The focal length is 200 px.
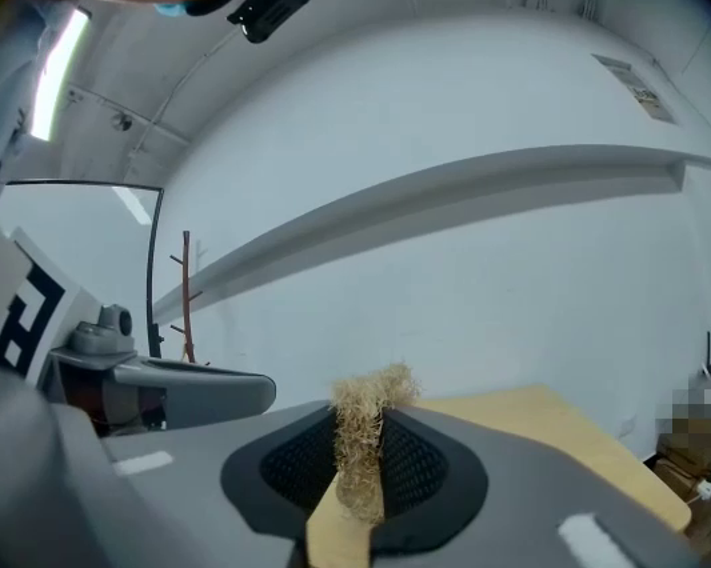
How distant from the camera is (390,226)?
728 mm

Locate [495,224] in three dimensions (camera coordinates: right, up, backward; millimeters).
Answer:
(462, 205, -582)

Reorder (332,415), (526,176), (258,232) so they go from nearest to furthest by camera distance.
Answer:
(332,415) → (526,176) → (258,232)

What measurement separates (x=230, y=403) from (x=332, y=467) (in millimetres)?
70

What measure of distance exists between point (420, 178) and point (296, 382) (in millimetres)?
926

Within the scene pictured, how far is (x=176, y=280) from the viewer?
1124 mm

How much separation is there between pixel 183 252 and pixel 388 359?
119.8cm

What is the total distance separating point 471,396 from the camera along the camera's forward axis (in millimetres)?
520

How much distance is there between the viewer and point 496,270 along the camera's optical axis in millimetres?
567

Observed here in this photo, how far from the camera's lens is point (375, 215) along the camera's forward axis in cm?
75.6

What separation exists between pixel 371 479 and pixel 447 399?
0.61 metres

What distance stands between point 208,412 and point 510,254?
2.510 ft

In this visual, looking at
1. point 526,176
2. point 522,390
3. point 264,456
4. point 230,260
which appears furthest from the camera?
point 230,260

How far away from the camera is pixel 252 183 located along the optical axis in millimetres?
871

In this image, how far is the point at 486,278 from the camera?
578 mm

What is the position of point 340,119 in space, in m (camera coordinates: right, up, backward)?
(-0.063, 0.680, -0.716)

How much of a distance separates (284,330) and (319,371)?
0.25 meters

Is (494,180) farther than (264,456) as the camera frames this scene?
Yes

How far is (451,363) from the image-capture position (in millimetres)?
585

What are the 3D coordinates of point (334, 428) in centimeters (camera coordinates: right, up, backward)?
(-1.2, -7.5, -8.9)

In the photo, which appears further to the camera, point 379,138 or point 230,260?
point 230,260

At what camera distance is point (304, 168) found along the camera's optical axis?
74.5 centimetres

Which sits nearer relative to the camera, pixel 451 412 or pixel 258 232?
pixel 451 412
